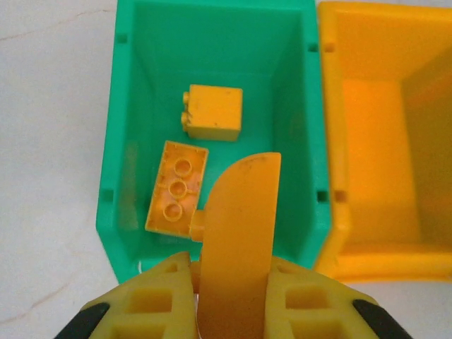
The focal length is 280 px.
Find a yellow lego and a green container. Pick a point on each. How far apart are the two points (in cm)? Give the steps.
Yellow lego: pixel (212, 114), depth ≈ 19.8 cm
Green container: pixel (256, 46), depth ≈ 19.9 cm
Offset across the image ≈ 5.9 cm
Depth offset = 19.9 − 19.8 = 0.1 cm
Distance = √(offset across the image² + depth offset²) = √(5.9² + 0.1²) = 5.9 cm
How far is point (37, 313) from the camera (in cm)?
19.6
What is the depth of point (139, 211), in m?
0.178
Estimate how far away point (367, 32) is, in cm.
18.6
